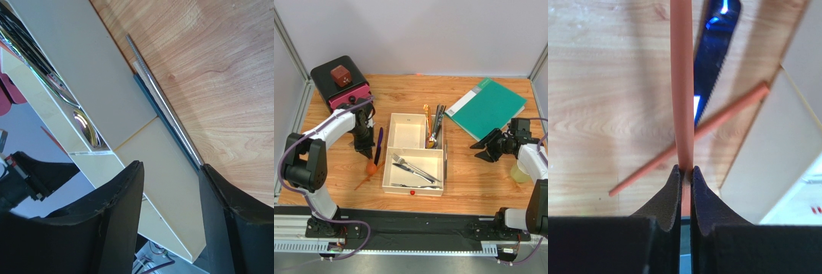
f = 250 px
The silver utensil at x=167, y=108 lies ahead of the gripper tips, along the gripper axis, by 0.108 m.
